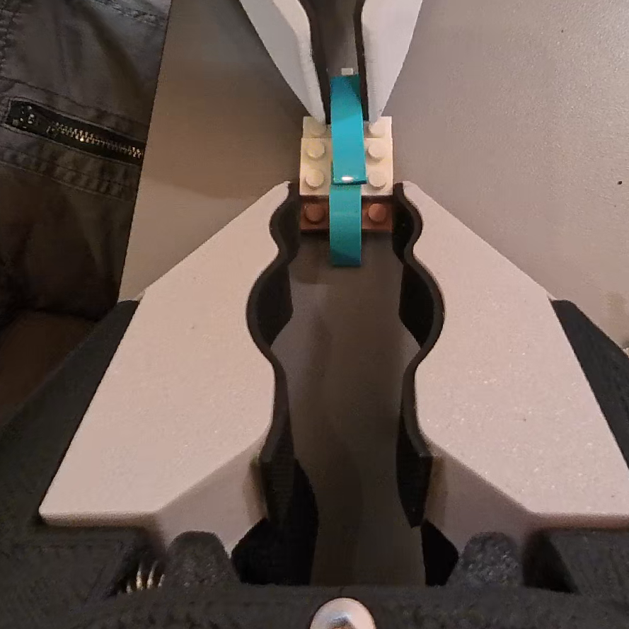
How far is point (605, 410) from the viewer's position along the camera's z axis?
2.98 inches

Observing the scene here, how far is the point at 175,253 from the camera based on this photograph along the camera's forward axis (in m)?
0.154

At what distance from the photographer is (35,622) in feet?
0.200

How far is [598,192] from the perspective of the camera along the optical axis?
147 millimetres

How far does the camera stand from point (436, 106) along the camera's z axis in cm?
15.5

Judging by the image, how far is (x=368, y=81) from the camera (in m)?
0.132

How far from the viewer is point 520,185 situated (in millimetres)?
149

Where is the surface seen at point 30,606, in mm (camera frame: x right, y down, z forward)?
(-27, 28, 62)

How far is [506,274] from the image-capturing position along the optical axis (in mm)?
99

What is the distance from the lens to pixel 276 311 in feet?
0.356

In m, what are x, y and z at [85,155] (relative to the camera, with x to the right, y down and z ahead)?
(-0.103, -0.075, 0.259)
